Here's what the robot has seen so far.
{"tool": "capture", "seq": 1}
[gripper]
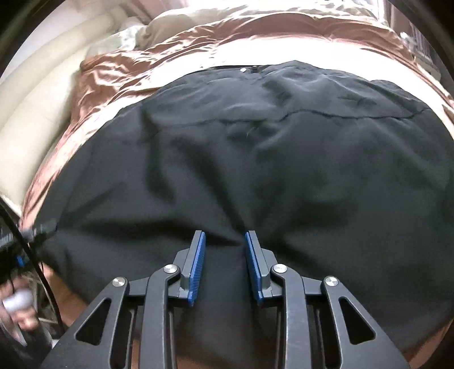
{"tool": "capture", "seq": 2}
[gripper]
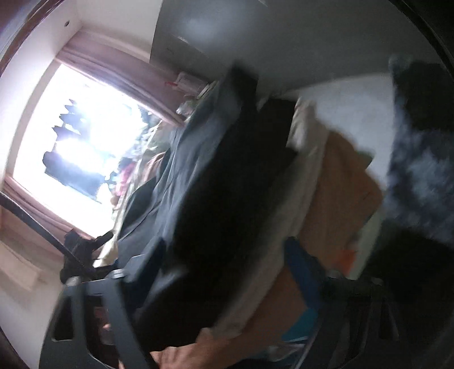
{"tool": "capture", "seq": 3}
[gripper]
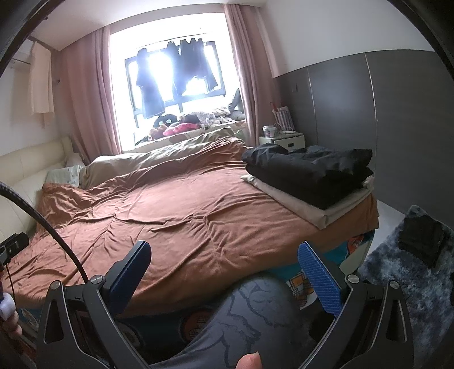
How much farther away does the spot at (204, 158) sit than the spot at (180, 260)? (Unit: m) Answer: 0.716 m
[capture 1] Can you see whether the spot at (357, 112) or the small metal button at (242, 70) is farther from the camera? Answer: the small metal button at (242, 70)
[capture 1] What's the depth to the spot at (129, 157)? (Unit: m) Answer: 0.174 m
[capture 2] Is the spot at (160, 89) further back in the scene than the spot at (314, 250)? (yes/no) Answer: yes
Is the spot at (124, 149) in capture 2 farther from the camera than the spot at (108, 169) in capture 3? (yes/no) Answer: yes
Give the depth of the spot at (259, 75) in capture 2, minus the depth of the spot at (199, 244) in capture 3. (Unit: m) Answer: 0.775 m
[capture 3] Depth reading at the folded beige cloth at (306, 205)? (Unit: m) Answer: 0.428 m
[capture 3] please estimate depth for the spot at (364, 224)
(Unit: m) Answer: 0.436 m
